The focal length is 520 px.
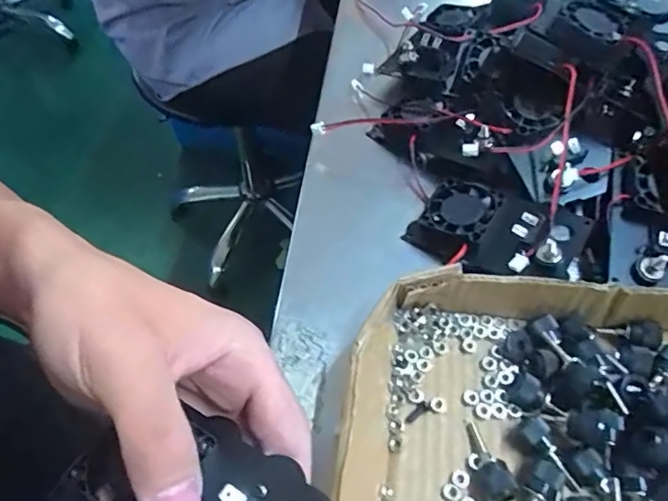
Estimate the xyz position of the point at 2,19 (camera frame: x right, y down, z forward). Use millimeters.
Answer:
(-1016, -707, 1593)

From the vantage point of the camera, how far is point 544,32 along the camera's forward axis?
11.61 inches

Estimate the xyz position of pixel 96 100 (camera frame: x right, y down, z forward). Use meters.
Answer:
(-0.783, -0.493, 1.711)

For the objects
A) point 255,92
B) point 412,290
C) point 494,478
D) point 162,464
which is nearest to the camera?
point 162,464

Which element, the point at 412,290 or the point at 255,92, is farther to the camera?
the point at 255,92

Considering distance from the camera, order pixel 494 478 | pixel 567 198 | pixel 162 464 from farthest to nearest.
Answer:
pixel 567 198, pixel 494 478, pixel 162 464

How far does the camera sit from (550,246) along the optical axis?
0.882 ft

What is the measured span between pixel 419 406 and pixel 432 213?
4.48 inches

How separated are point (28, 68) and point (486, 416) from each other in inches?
74.32

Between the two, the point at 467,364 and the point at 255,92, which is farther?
the point at 255,92

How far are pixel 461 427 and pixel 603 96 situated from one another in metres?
0.207

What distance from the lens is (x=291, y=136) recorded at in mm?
1195

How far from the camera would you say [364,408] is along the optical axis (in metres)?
0.234

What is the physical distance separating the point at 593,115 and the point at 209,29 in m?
0.522

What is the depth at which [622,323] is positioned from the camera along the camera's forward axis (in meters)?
0.263

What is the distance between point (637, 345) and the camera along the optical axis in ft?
0.831

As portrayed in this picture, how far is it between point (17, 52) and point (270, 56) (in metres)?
1.373

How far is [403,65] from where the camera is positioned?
0.379m

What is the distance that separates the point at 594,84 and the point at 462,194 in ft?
0.319

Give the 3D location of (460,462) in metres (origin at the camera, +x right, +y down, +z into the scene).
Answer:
(0.059, 0.098, 0.240)

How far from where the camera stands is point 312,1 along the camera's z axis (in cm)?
72.5

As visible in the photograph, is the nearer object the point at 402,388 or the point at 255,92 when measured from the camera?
the point at 402,388

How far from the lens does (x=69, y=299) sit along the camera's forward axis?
18.3 cm
